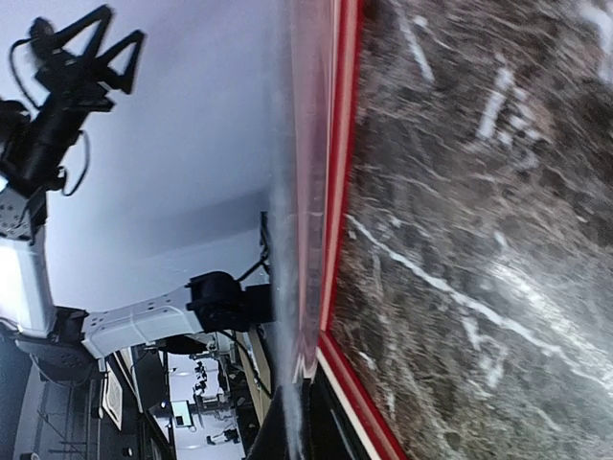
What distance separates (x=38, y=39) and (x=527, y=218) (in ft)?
1.406

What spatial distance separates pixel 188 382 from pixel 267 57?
3.638m

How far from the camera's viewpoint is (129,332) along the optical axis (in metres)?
0.429

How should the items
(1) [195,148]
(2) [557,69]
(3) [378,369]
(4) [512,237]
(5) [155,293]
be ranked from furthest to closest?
1. (5) [155,293]
2. (1) [195,148]
3. (3) [378,369]
4. (4) [512,237]
5. (2) [557,69]

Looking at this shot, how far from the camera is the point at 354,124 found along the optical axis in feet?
0.881

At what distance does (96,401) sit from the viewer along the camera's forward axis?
3.936 meters

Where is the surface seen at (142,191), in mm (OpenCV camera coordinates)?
(-291, -74, 567)

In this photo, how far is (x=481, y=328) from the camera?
153mm

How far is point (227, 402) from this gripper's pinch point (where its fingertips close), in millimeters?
3611

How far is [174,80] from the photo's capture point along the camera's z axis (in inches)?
19.04

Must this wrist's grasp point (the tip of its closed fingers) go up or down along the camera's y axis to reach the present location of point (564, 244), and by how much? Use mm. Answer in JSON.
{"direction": "up", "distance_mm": 46}

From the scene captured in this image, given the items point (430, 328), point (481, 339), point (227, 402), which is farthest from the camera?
point (227, 402)

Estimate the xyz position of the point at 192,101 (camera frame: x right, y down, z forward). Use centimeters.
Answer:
(-18.0, -22.1, 51.1)

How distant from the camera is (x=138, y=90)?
0.471 metres

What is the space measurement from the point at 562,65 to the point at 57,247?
30.35 inches

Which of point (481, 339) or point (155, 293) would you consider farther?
point (155, 293)

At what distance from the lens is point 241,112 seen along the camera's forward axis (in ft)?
1.794

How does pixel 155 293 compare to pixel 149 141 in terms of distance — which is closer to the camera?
pixel 149 141

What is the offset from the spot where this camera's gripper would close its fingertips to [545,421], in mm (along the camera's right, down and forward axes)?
(117, 38, 13)

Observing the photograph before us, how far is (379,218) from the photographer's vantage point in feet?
0.812

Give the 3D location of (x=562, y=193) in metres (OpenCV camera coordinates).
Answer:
(0.109, -0.015, 0.104)

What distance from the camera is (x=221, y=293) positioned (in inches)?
17.88

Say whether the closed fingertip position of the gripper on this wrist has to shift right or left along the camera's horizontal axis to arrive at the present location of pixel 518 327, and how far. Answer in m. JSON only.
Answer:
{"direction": "right", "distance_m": 0.106}

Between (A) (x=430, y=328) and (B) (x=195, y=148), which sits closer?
(A) (x=430, y=328)

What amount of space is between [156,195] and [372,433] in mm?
531

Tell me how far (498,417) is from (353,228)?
19.6 cm

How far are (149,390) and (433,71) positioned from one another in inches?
44.62
